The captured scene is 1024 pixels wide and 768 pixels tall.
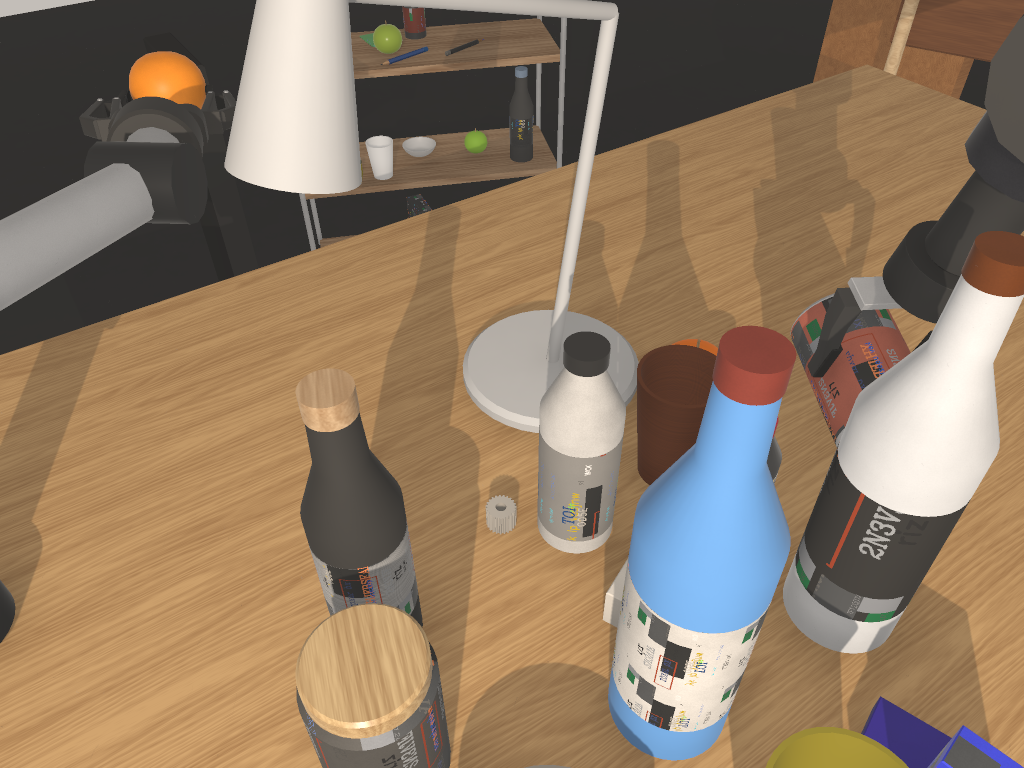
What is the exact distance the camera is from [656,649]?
0.420m

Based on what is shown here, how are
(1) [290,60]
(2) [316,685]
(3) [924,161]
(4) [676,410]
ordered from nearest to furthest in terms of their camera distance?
(1) [290,60], (2) [316,685], (4) [676,410], (3) [924,161]

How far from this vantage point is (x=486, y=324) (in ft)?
2.678

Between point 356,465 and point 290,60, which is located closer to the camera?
point 290,60

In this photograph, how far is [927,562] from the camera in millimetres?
481

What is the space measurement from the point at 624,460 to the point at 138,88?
24.11 inches

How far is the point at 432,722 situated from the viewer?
422 millimetres

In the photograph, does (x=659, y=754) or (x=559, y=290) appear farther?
(x=559, y=290)

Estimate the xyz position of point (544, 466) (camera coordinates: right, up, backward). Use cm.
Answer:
(2.3, -5.8, -56.4)

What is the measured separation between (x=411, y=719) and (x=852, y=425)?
0.290 meters

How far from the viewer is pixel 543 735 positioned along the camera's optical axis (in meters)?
0.507

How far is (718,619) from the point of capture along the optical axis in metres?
0.385

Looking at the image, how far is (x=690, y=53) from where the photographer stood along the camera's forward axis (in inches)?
134.46

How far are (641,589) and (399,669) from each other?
0.129 meters

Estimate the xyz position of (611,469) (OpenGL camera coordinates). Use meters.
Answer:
(0.069, -0.060, -0.556)

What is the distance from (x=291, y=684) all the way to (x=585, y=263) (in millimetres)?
544

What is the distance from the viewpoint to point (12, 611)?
0.568 metres
